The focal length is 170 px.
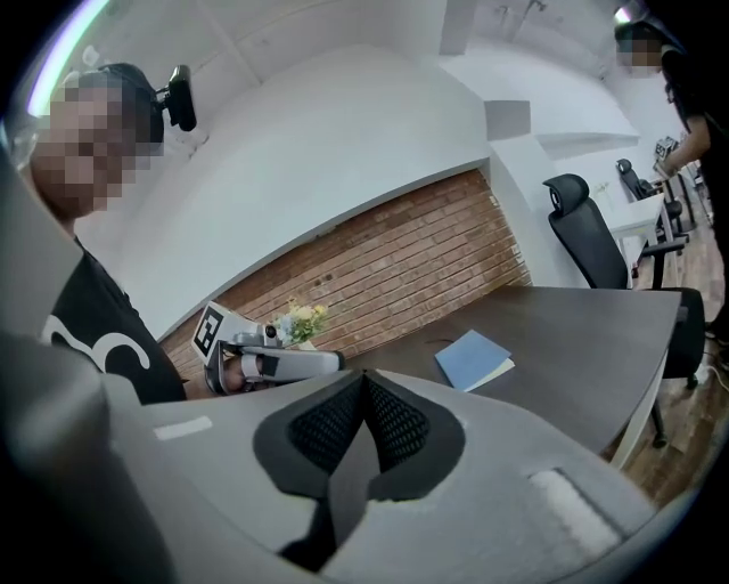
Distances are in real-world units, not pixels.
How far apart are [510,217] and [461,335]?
2.430 feet

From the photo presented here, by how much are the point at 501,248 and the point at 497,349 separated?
714mm

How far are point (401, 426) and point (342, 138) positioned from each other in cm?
109.6

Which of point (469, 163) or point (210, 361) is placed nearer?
point (210, 361)

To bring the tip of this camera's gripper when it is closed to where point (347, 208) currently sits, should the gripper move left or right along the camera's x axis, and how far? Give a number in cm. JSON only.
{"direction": "left", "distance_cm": 7.1}

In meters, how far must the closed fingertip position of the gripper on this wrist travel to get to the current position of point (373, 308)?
0.776

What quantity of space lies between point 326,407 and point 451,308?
898mm

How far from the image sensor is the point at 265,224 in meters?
0.798

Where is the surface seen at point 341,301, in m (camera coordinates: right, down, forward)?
(-0.125, 0.065, 0.899)

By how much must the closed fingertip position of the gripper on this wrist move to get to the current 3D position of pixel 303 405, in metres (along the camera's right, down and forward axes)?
(-0.017, -0.007, -0.048)

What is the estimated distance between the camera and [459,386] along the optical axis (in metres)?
0.334

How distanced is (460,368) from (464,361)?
0.031 meters

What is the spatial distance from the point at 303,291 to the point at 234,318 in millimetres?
780

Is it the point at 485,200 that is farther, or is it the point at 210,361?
the point at 485,200

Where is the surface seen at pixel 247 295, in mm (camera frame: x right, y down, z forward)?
(-742, 42, 970)

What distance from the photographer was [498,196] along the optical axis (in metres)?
0.756

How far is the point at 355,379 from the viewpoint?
0.298ft

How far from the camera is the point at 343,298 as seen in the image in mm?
897

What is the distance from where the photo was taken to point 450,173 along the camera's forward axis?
736 mm

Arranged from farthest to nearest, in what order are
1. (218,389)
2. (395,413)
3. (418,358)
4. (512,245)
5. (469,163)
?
(512,245)
(469,163)
(418,358)
(218,389)
(395,413)

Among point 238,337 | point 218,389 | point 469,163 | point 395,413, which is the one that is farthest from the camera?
point 469,163

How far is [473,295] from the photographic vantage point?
0.816 metres

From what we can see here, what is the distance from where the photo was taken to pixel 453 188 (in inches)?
31.79

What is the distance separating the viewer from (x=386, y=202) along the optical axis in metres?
0.853

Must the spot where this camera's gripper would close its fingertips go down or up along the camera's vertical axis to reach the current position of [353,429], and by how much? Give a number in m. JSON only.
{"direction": "down", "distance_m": 0.030}

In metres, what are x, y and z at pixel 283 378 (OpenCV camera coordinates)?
(-0.078, 0.084, 0.145)
